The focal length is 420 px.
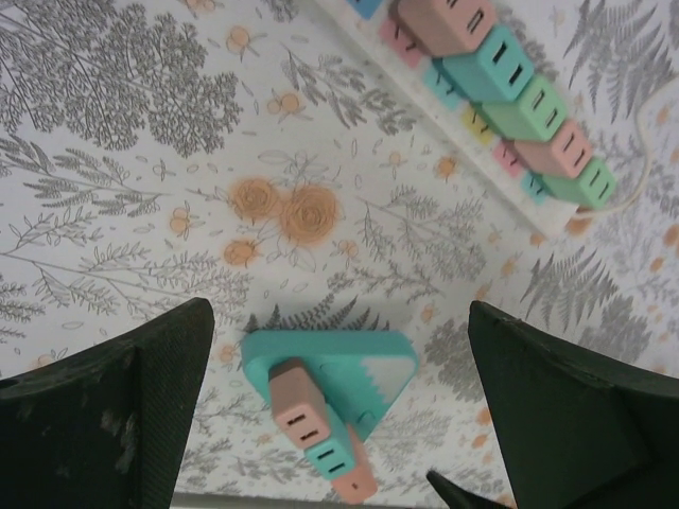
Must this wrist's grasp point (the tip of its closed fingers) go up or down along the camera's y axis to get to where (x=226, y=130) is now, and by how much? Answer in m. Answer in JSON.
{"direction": "up", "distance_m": 0.097}

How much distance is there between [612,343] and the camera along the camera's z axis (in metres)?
0.527

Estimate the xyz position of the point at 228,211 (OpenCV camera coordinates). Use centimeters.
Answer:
(-7.2, -2.9, 27.9)

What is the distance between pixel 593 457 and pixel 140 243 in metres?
0.260

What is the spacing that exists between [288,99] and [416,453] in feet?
1.249

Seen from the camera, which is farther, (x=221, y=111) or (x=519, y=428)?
(x=221, y=111)

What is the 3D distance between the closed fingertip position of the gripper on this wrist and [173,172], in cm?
16.4

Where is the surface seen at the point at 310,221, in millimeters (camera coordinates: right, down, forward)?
(-18, -25, 305)

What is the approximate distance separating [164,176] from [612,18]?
38.5 centimetres

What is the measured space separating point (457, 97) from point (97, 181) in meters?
0.237

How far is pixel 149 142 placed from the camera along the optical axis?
24.7 centimetres

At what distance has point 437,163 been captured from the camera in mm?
331

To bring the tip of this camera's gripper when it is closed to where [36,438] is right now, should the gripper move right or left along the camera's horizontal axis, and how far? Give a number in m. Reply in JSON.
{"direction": "left", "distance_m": 0.048}

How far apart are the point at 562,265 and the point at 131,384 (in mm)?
446

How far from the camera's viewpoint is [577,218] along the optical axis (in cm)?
41.9

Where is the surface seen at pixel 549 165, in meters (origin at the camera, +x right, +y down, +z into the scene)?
(0.152, -0.064, 0.294)

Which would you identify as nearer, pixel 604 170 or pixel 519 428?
pixel 519 428

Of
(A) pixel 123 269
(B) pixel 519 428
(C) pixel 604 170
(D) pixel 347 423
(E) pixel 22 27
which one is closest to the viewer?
(B) pixel 519 428

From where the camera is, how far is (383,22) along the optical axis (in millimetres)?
246

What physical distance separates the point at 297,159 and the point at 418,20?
112 mm

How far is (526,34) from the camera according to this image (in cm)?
32.2

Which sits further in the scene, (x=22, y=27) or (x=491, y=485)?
(x=491, y=485)

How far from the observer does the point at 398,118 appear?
0.304 metres

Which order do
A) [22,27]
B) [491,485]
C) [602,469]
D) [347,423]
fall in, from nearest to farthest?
[602,469], [22,27], [347,423], [491,485]

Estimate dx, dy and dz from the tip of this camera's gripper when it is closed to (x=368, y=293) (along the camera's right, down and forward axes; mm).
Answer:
(26, 13, 199)

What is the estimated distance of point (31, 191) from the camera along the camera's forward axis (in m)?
0.232

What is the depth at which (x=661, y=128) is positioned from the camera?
0.422 m
